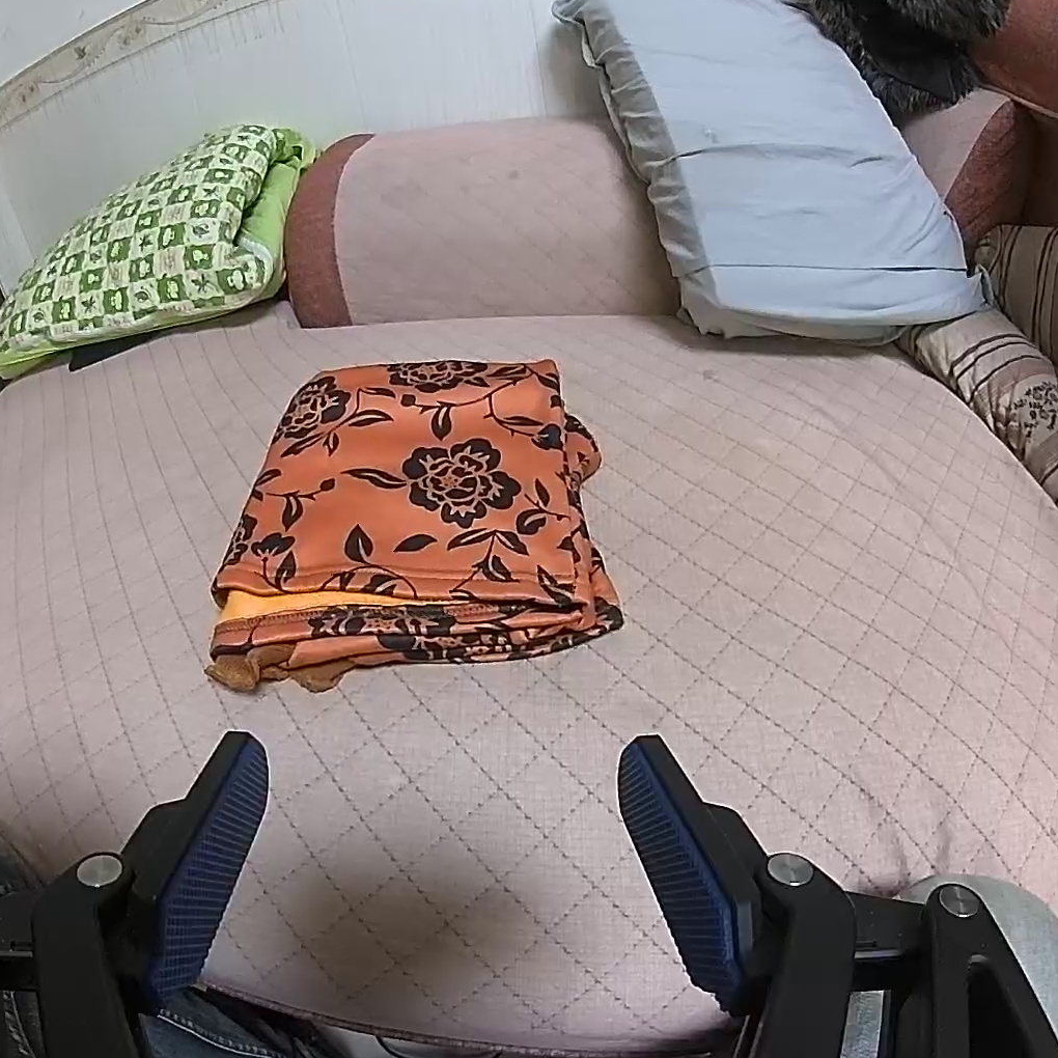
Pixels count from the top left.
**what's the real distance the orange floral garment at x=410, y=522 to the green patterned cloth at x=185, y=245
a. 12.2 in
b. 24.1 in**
b.

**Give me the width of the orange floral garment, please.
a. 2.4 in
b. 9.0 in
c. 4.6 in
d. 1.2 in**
b.

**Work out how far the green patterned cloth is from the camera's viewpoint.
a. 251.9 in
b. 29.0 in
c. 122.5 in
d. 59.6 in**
b.

